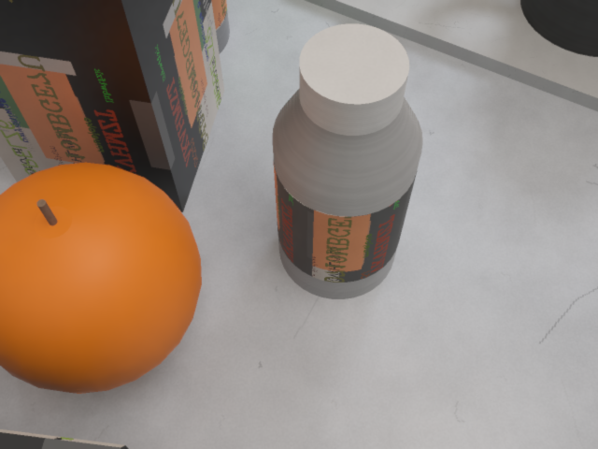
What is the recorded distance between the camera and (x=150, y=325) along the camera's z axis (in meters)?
0.20

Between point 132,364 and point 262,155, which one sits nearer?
point 132,364

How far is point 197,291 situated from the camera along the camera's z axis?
220 mm

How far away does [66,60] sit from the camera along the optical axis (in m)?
0.21

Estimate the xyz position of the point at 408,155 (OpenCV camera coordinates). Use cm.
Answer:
(3.3, -2.0, 19.6)

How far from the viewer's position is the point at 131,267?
0.19m

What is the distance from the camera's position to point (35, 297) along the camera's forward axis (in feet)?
0.60

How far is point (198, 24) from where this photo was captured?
25.3cm

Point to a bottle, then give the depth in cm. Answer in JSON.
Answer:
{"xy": [345, 162], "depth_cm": 18.8}

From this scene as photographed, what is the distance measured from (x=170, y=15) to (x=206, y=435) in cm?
14.4

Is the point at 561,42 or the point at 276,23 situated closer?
the point at 561,42

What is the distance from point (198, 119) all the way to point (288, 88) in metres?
0.06

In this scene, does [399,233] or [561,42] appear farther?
[561,42]

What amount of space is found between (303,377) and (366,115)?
0.11 m

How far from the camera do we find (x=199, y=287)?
0.22 m

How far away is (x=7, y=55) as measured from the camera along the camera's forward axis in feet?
0.69

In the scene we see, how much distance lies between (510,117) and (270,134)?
4.35 inches

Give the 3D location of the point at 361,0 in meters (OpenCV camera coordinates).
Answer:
(0.031, -0.113, 0.332)
